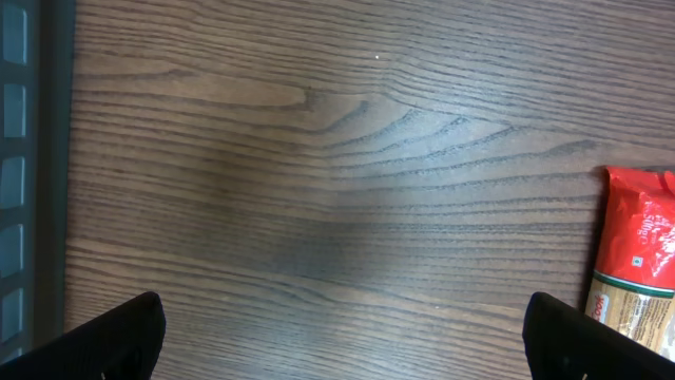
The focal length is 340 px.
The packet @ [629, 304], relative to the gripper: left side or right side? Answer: right
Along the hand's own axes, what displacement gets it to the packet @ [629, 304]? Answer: right by 6.8 in, down by 3.1 in and forward by 3.2 in
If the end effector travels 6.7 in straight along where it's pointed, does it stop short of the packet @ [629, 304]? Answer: no
